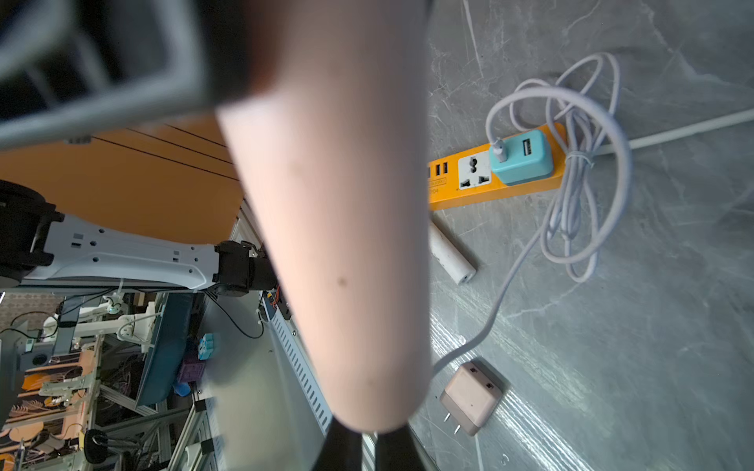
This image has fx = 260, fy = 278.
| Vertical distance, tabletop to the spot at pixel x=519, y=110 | 0.0 centimetres |
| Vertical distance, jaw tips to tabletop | 22.3 centimetres |
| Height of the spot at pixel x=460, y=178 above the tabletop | 2.9 centimetres |
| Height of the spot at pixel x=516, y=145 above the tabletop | 7.4 centimetres |
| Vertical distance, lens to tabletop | 30.0 centimetres |
